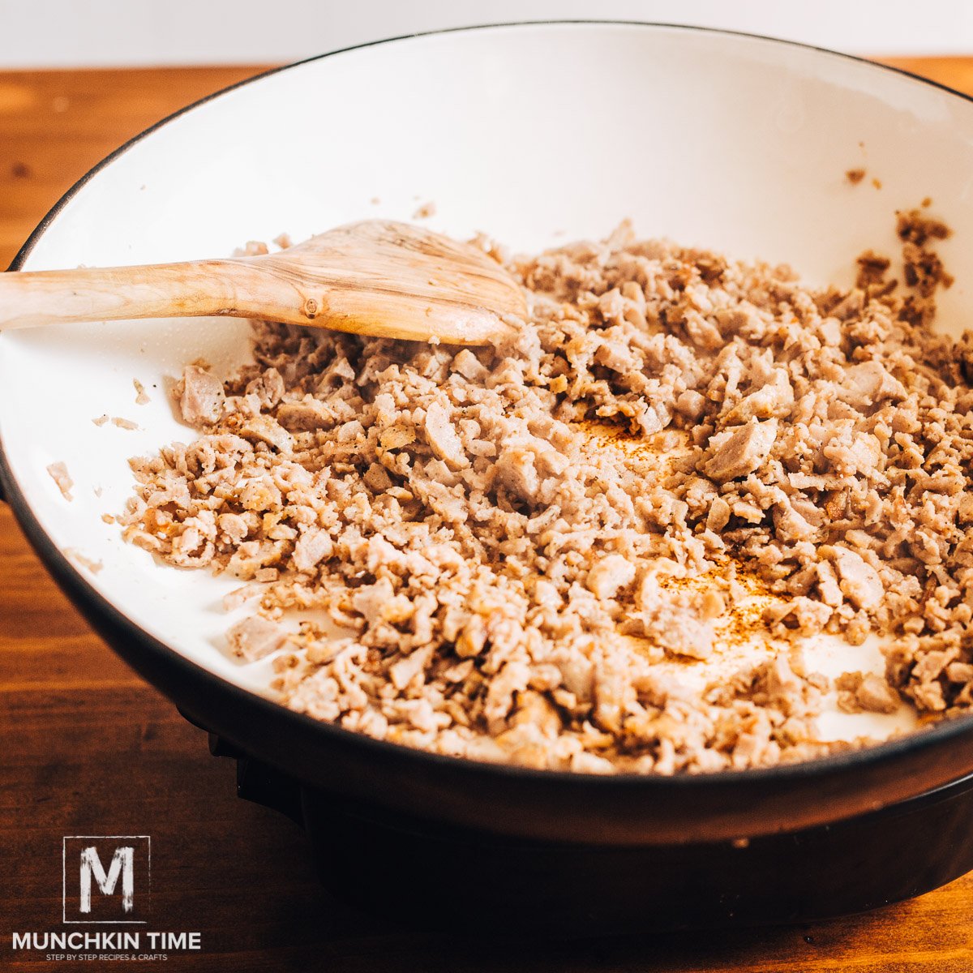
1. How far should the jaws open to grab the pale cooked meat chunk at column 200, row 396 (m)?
0.014 m
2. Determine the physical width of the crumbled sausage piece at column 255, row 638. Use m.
0.011 m
